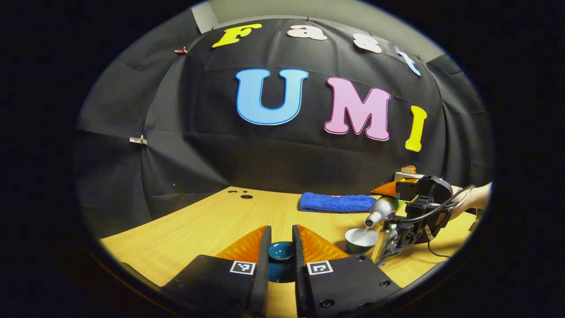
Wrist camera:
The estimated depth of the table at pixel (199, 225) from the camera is 11 in.
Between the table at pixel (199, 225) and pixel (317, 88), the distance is 29 in.
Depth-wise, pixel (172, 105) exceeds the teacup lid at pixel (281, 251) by 15 in.
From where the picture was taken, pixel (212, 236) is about 10 in away.
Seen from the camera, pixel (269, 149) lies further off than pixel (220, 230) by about 14 in.
